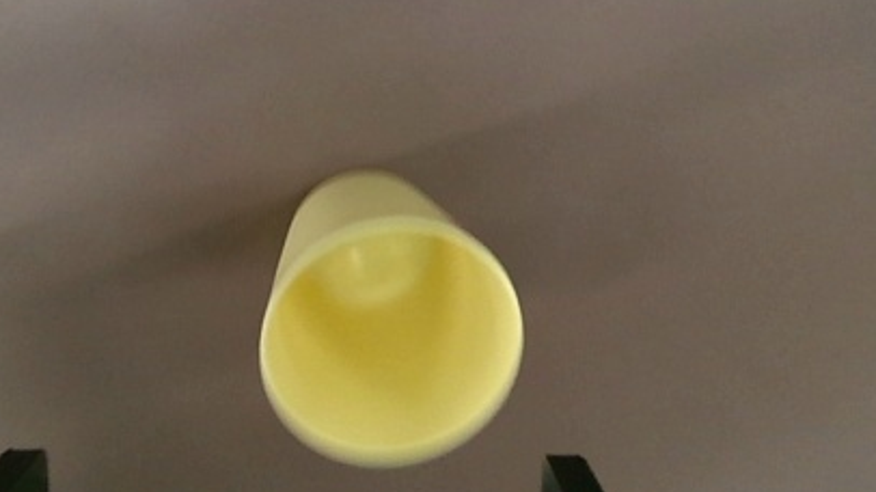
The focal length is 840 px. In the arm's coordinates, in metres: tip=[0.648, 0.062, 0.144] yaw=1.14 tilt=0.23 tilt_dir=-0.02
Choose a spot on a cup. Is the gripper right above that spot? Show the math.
Cup: at (389, 329)
Spot straight below the gripper: (284, 192)
Gap right in the picture ≈ 0.037 m
Gap up in the picture ≈ -0.051 m
Picture right, in the arm's axes = (cos(yaw), sin(yaw)) = (cos(1.14), sin(1.14)) = (0.418, 0.909)
Picture up, in the arm's axes = (-sin(yaw), cos(yaw)) = (-0.909, 0.418)
Move = gap right * picture right + gap up * picture up = 0.037 * (0.418, 0.909) + (-0.051) * (-0.909, 0.418) = (0.062, 0.012) m
Target = tip + move = (0.648, 0.062) + (0.062, 0.012) = (0.710, 0.074) m
Distance to move = sqrt(0.062^2 + 0.012^2) = 0.063 m
Lined up (within 0.02 m)? 0.063 >= 0.02, so no
